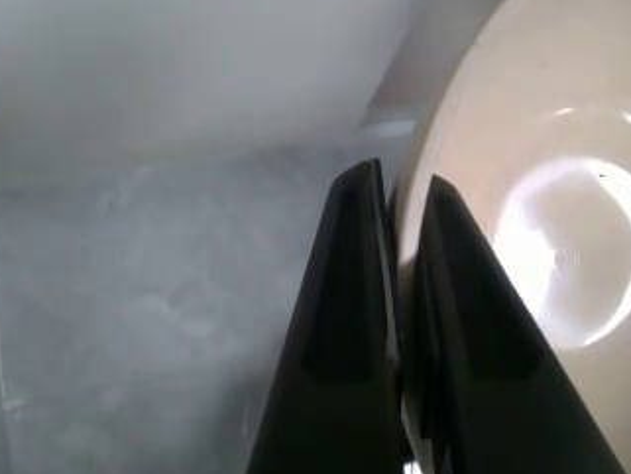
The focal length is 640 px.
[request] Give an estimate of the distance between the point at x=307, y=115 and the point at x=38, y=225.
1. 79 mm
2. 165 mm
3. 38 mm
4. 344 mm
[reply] 4.
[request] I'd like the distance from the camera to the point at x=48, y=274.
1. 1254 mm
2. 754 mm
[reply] 2.
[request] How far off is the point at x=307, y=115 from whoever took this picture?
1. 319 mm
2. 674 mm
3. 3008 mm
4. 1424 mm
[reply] 2.
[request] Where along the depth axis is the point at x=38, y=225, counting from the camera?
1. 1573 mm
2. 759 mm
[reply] 2.
